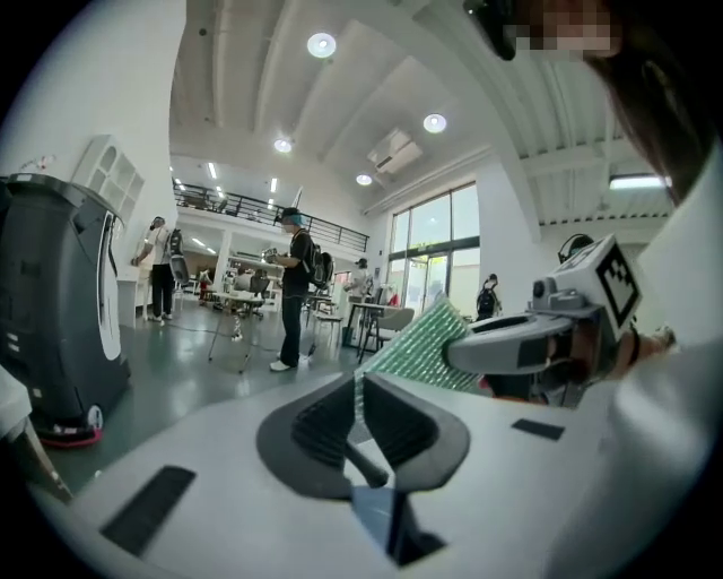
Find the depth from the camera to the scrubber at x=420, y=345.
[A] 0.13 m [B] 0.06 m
A
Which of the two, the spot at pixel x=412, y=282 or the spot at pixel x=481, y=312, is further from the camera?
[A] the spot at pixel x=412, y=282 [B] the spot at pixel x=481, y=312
A
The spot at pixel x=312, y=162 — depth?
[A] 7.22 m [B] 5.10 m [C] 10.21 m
B
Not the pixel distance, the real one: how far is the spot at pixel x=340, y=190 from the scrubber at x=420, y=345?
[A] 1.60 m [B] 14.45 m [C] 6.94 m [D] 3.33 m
C
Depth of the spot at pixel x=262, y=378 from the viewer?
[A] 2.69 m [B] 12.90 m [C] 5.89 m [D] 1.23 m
D
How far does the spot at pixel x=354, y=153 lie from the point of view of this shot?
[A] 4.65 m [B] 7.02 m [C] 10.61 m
A
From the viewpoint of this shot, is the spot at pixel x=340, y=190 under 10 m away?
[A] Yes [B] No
A
